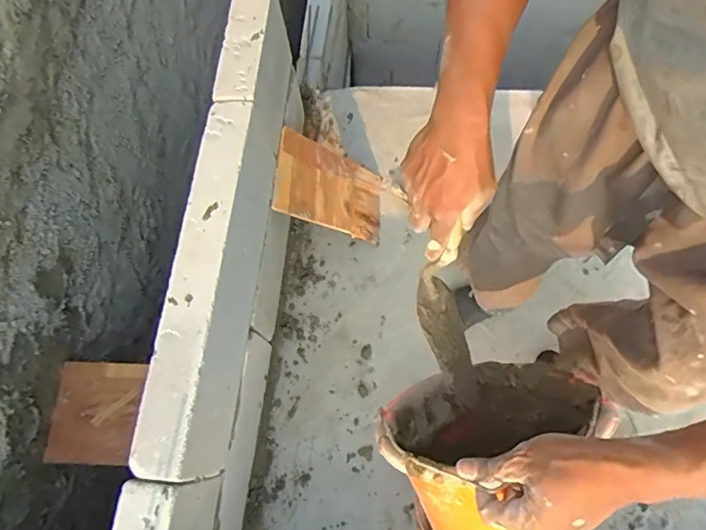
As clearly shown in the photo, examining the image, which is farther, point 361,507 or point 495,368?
point 361,507

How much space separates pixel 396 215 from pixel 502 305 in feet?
1.20

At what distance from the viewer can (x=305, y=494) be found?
105.9 cm

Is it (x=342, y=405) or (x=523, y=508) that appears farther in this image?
(x=342, y=405)

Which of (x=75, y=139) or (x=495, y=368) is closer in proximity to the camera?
(x=495, y=368)

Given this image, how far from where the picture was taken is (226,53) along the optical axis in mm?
903

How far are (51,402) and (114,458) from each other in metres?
0.18

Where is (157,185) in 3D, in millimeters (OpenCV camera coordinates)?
(-608, -247, 1567)

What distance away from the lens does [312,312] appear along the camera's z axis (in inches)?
46.78

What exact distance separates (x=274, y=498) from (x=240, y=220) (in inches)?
23.54

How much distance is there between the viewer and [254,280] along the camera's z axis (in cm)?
93.6

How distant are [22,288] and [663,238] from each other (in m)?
1.06

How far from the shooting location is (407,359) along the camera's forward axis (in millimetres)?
1159

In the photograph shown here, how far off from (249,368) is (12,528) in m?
0.54

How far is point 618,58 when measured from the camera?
0.45 meters

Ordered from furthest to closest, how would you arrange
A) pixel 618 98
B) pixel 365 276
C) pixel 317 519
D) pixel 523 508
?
pixel 365 276
pixel 317 519
pixel 618 98
pixel 523 508

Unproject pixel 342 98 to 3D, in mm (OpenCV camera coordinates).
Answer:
(-30, -461, 1400)

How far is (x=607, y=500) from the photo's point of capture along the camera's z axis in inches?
14.63

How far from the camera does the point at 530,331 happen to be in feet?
3.85

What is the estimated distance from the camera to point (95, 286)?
1230 millimetres

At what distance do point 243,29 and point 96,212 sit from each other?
0.61 meters

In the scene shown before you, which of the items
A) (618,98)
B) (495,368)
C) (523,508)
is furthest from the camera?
(495,368)

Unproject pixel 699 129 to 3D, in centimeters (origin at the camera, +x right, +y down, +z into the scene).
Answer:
(21.9, -8.6, 31.8)
